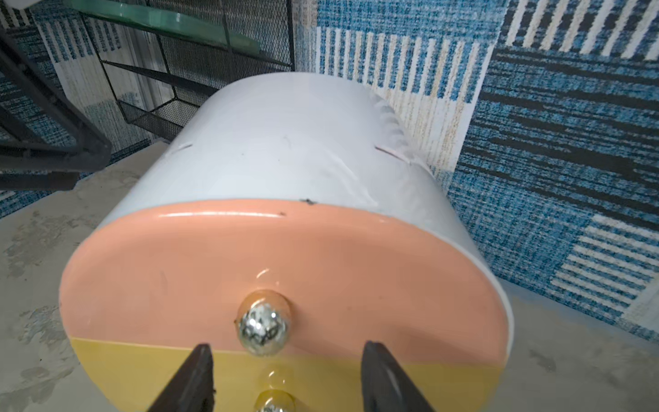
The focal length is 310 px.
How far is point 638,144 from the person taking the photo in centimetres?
32.8

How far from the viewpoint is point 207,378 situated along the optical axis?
0.280 feet

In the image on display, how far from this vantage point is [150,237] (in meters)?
0.113

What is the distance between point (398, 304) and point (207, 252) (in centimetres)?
8.1

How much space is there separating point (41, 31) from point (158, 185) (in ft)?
1.964

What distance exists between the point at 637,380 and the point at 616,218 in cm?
14.8

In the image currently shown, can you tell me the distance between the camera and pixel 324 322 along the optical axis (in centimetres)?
13.6

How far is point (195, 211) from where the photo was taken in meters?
0.112

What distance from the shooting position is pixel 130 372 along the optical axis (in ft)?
0.518

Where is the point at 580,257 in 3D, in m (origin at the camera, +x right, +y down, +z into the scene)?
(0.288, 0.054, 0.403)

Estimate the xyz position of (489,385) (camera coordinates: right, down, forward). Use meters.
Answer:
(0.075, 0.080, 0.164)

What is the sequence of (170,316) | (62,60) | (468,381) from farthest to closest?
(62,60)
(468,381)
(170,316)

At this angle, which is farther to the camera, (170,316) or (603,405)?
(603,405)

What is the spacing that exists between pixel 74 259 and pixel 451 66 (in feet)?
1.271

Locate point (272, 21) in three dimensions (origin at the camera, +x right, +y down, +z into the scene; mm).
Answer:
(-86, -255, 432)

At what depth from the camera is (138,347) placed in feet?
0.478

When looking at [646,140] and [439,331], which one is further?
[646,140]

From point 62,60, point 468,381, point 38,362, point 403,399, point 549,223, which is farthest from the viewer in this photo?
point 62,60

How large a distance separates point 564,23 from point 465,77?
0.292 ft

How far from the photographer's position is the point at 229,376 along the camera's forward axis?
158 millimetres

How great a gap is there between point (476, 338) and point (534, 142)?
297 millimetres

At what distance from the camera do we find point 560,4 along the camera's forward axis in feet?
0.983

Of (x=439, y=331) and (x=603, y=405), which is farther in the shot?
(x=603, y=405)
